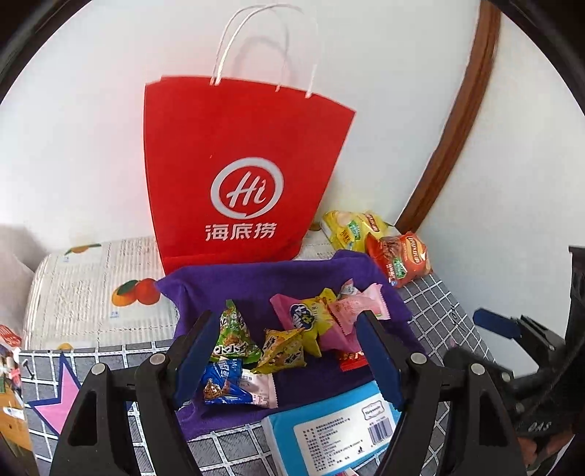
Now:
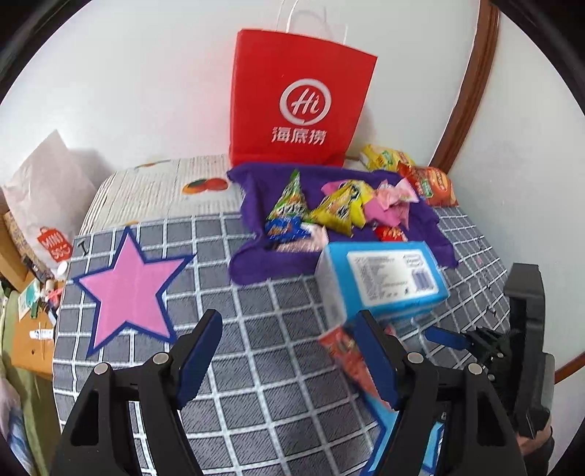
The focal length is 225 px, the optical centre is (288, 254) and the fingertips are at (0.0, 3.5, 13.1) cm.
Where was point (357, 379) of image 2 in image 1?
out of view
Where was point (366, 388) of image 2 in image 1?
out of view
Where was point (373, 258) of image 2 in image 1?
[324, 425]
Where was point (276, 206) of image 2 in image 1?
[213, 346]
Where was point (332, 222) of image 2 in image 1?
[279, 369]
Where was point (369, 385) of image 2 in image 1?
out of view
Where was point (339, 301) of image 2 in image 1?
[284, 473]
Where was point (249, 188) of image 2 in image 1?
[181, 310]
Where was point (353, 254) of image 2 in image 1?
[301, 425]
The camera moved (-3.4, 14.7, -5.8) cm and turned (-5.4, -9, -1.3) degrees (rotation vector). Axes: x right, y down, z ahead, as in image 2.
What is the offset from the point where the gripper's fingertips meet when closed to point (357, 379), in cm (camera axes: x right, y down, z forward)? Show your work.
Match in image 1: out of view, so can't triangulate
Depth by eye ≈ 18.7 cm
Right of the camera ≈ 6.7 cm
Down from the camera ≈ 12.1 cm
From the fingertips = (right, down, depth) - fingertips = (6.7, 12.1, 18.7) - (0.0, 3.5, 13.1) = (6.7, 8.6, 5.6) cm
If I closed now, would that point be between the fingertips? no
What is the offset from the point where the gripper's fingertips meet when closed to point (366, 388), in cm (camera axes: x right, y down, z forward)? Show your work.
Match in image 1: out of view, so can't triangulate
Depth by eye ≈ 18.2 cm
Right of the camera ≈ 7.7 cm
Down from the camera ≈ 13.1 cm
From the fingertips = (right, down, depth) - fingertips = (7.7, 13.1, 18.2) - (0.0, 3.5, 13.1) = (7.7, 9.6, 5.1) cm
If I closed now, would that point be between the fingertips? no
